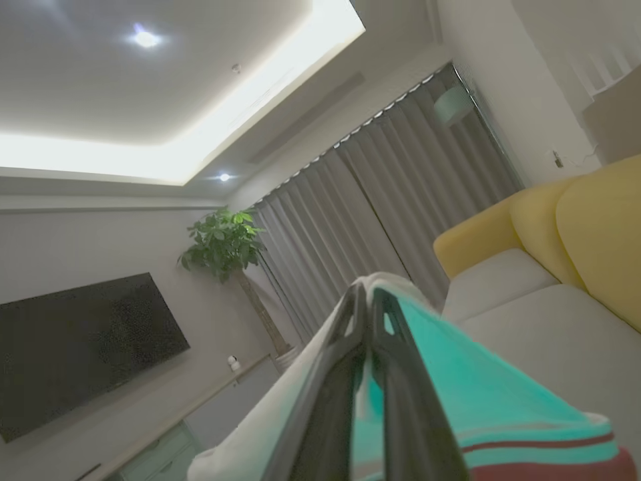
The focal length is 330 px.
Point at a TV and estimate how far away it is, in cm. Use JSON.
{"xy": [53, 348], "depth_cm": 188.2}
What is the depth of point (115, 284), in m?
2.39
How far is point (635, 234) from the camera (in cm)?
62.5
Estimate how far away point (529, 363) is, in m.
0.81
